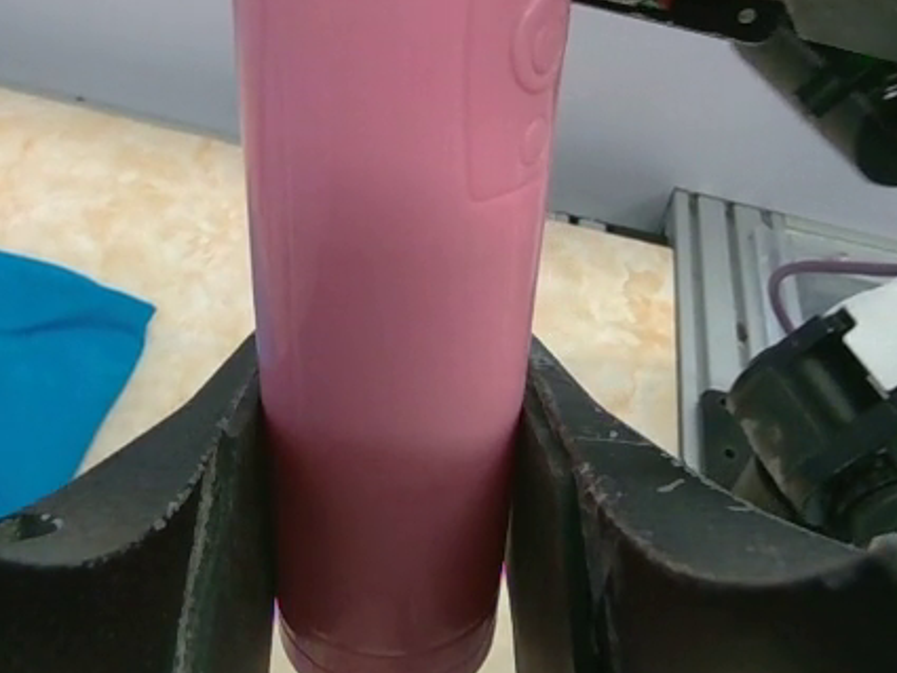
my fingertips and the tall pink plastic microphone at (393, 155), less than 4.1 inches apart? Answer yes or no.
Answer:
Yes.
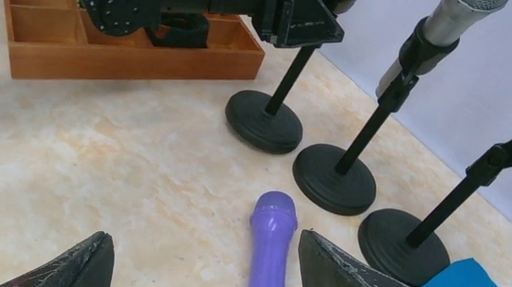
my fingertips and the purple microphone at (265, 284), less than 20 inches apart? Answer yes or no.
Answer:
Yes.
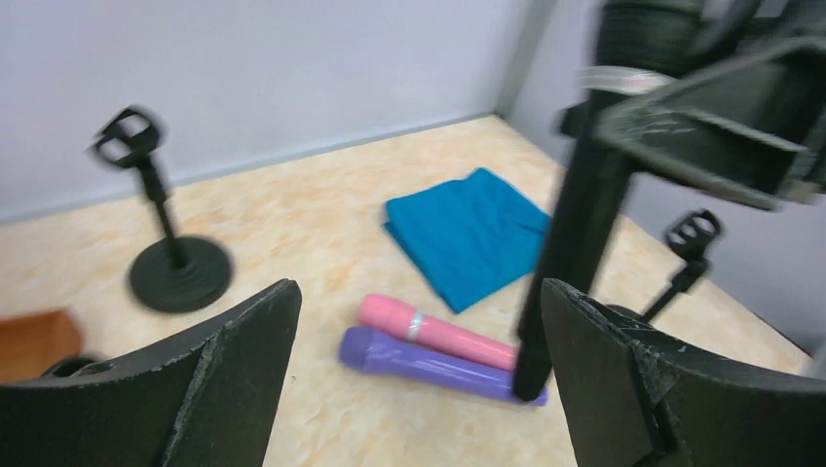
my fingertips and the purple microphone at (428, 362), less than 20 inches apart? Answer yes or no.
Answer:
Yes.
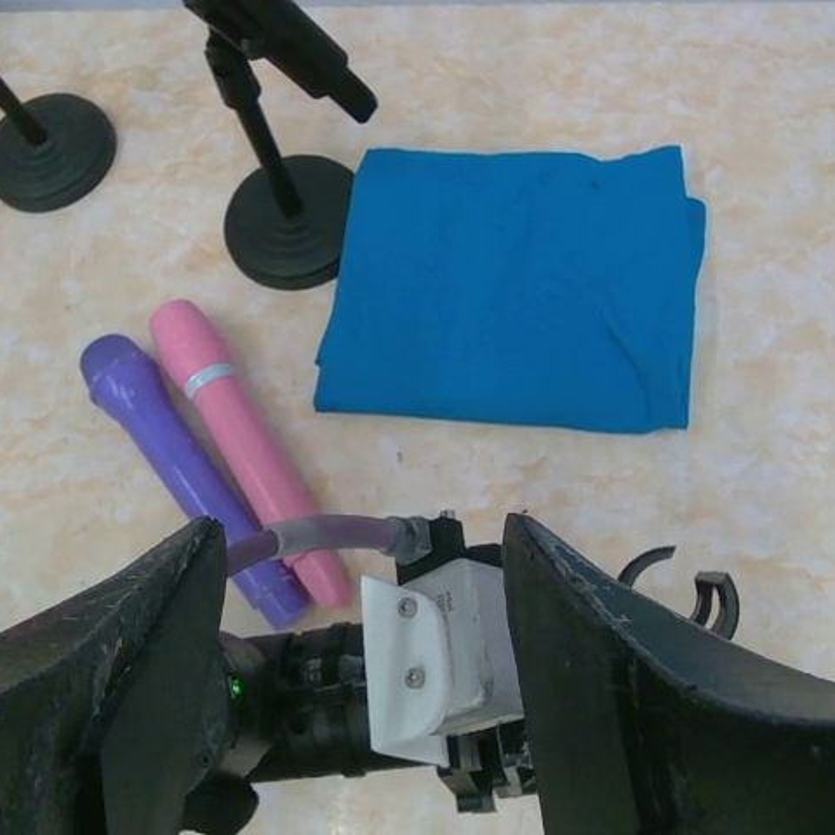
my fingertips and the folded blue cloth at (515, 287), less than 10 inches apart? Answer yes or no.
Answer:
No.
